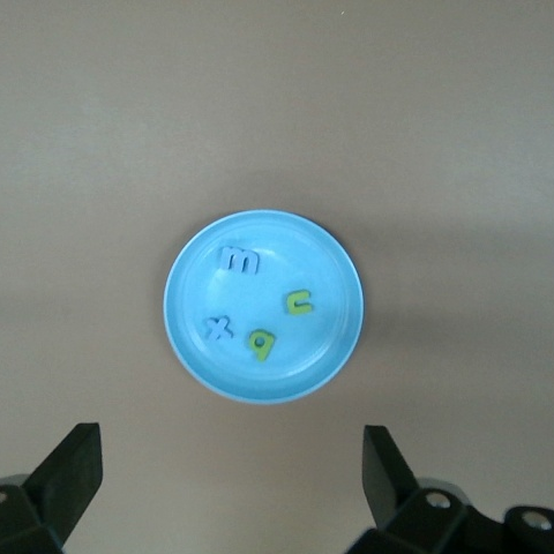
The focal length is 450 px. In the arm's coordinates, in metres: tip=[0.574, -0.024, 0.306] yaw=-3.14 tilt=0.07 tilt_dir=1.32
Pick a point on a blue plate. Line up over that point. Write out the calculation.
Blue plate: at (264, 300)
Where the gripper would land: (255, 295)
Offset right in the image ≈ 0.010 m
Offset up in the image ≈ -0.007 m
Image right, in the arm's axes = (cos(yaw), sin(yaw)) = (cos(-3.14), sin(-3.14)) = (-1.000, -0.002)
Image up, in the arm's axes = (-sin(yaw), cos(yaw)) = (0.002, -1.000)
Move = offset right * image right + offset up * image up = 0.010 * (-1.000, -0.002) + (-0.007) * (0.002, -1.000) = (-0.010, 0.007) m
Goal = tip + move = (0.574, -0.024) + (-0.010, 0.007) = (0.564, -0.017) m
Length of the move = sqrt((-0.010)^2 + 0.007^2) = 0.012 m
Lined up before moving (within 0.02 m)? 0.012 < 0.02, so yes
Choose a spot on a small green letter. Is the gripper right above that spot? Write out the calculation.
Small green letter: at (262, 339)
Where the gripper would land: (255, 295)
Offset right in the image ≈ 0.006 m
Offset up in the image ≈ -0.049 m
Image right, in the arm's axes = (cos(yaw), sin(yaw)) = (cos(-3.14), sin(-3.14)) = (-1.000, -0.002)
Image up, in the arm's axes = (-sin(yaw), cos(yaw)) = (0.002, -1.000)
Move = offset right * image right + offset up * image up = 0.006 * (-1.000, -0.002) + (-0.049) * (0.002, -1.000) = (-0.006, 0.049) m
Goal = tip + move = (0.574, -0.024) + (-0.006, 0.049) = (0.568, 0.025) m
Length of the move = sqrt((-0.006)^2 + 0.049^2) = 0.049 m
Lined up (within 0.02 m)? 0.049 >= 0.02, so no
